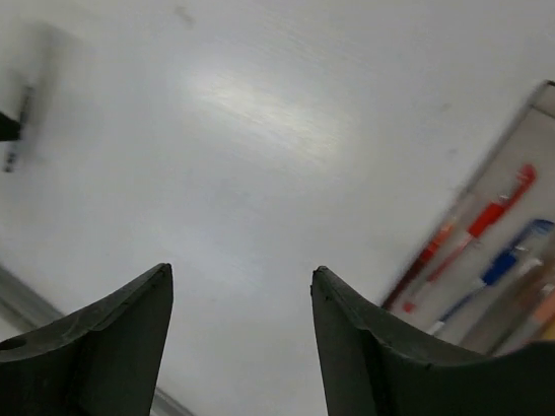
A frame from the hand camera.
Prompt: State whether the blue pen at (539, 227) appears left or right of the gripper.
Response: Right

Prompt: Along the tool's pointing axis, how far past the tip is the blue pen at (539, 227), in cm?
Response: About 11.2 cm

